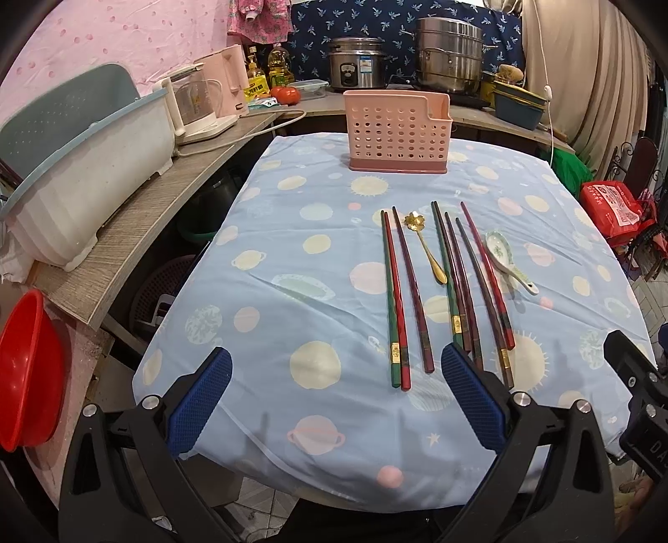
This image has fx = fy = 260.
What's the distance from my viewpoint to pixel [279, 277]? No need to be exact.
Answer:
~29 centimeters
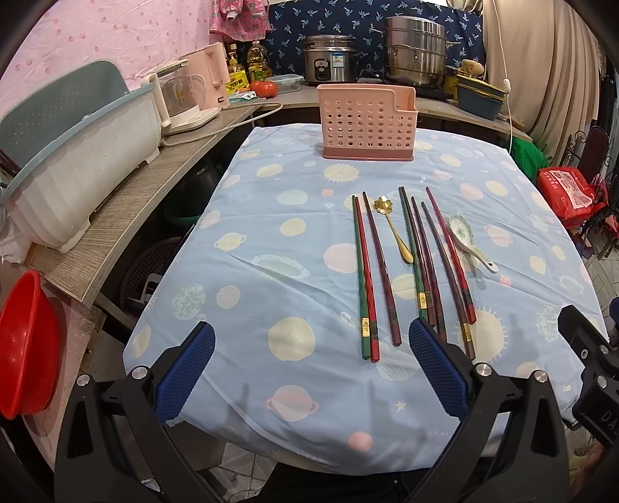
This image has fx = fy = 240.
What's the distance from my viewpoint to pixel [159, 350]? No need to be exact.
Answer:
~22 centimeters
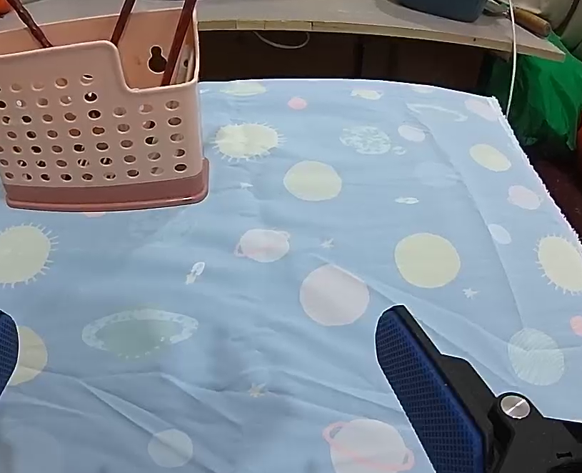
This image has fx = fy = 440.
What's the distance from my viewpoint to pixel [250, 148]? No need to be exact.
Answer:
~41 centimeters
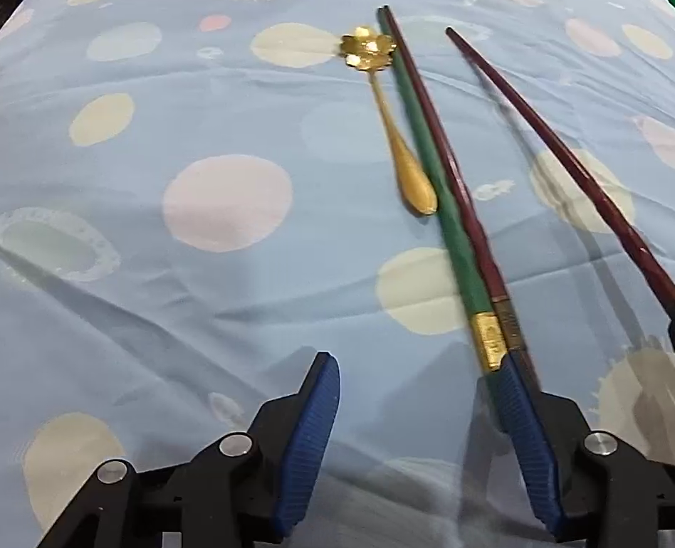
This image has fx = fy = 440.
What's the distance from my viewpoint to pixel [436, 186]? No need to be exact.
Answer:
~16 centimeters
